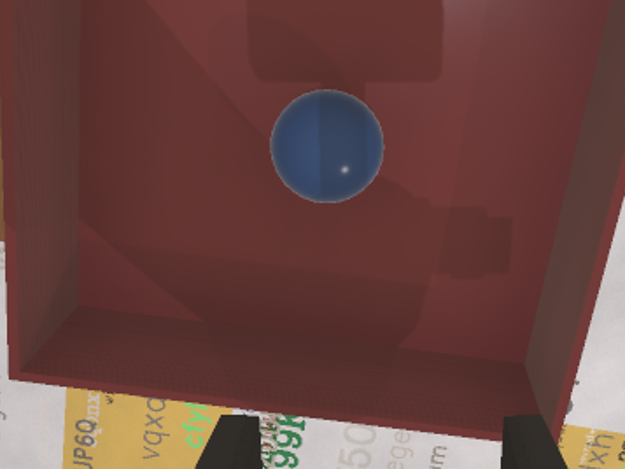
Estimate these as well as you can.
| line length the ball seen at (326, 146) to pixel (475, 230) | 87 mm |
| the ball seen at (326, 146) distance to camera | 243 mm |
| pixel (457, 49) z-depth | 266 mm |
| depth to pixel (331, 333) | 319 mm |
